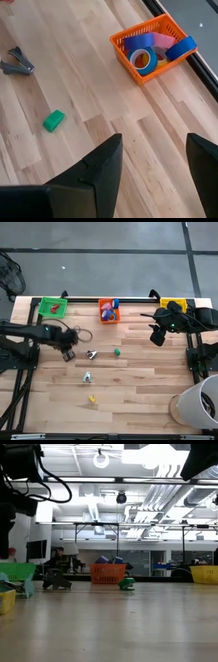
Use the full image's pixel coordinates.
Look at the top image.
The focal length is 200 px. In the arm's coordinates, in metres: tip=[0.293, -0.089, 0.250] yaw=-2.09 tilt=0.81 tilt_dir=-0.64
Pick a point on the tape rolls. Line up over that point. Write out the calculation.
Tape rolls: at (144, 54)
Going straight down, the gripper lands at: (125, 182)
Gap right in the picture ≈ 0.027 m
Gap up in the picture ≈ 0.234 m
Picture right, in the arm's axes = (cos(yaw), sin(yaw)) = (cos(-2.09), sin(-2.09)) = (-0.496, -0.868)
Picture up, in the arm's axes = (-sin(yaw), cos(yaw)) = (0.868, -0.496)
Move = gap right · picture right + gap up · picture up = 0.027 · (-0.496, -0.868) + 0.234 · (0.868, -0.496) = (0.190, -0.140) m
New position = tip + move = (0.293, -0.089) + (0.190, -0.140) = (0.483, -0.229) m
Distance to move = √(0.190² + (-0.140)²) = 0.236 m
Already lined up (within 0.02 m)? 0.236 ≥ 0.02, so no
